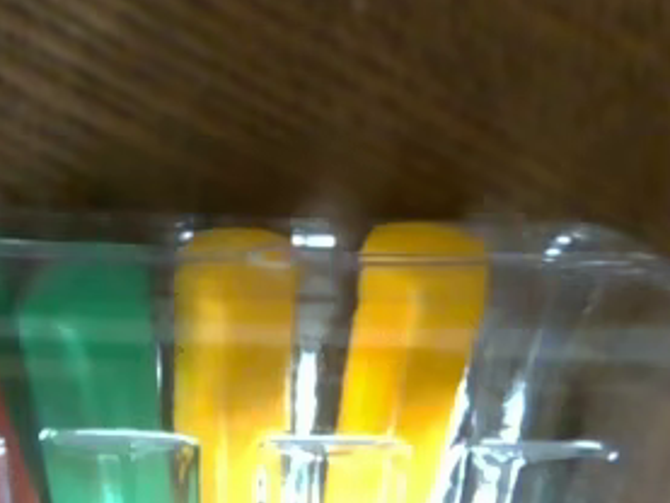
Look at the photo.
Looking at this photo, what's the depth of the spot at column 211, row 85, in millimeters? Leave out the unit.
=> 71
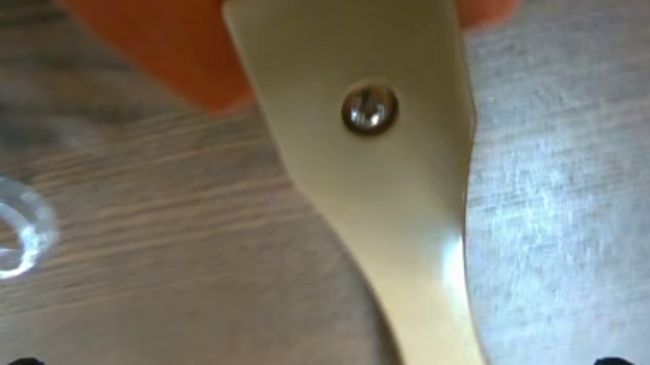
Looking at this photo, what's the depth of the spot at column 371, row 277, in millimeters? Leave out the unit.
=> 107
